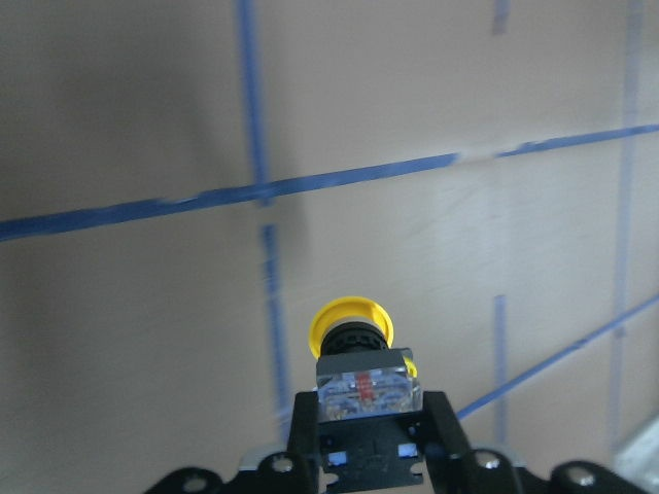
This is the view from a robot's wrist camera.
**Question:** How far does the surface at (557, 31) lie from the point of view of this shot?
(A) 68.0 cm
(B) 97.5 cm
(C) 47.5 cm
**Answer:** C

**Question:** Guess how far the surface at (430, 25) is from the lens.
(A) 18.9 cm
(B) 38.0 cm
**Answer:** B

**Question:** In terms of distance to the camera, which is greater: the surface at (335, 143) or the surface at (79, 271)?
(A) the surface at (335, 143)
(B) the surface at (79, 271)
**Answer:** A

